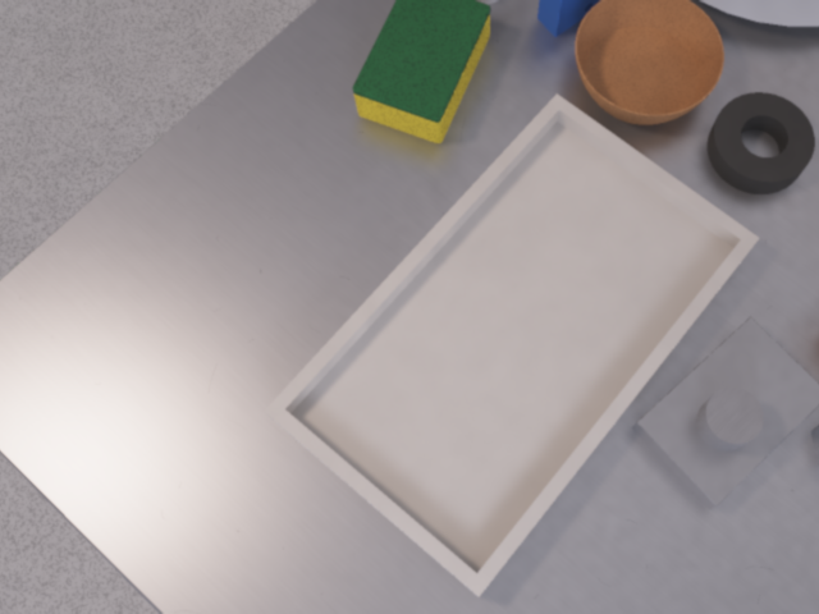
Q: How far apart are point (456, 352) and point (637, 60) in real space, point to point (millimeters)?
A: about 252 mm
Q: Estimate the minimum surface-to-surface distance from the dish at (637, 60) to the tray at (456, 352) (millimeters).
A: about 14 mm
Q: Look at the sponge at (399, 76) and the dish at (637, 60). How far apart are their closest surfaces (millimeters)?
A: about 61 mm
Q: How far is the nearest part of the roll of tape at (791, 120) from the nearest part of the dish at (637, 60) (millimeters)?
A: about 13 mm
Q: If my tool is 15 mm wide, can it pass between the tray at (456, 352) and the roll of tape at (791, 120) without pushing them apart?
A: yes
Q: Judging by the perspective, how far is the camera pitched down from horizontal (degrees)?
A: about 71 degrees
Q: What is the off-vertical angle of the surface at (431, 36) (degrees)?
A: about 90 degrees
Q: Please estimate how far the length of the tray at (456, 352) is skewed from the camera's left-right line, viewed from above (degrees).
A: about 49 degrees
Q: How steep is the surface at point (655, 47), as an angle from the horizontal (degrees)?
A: about 0 degrees
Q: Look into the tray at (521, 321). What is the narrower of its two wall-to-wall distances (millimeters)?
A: about 148 mm
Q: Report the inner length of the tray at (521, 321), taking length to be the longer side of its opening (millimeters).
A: about 265 mm
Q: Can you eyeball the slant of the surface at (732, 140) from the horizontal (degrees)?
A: about 0 degrees
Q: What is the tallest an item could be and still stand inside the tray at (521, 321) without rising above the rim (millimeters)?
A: about 15 mm
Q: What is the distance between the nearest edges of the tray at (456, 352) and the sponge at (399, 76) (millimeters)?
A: about 44 mm
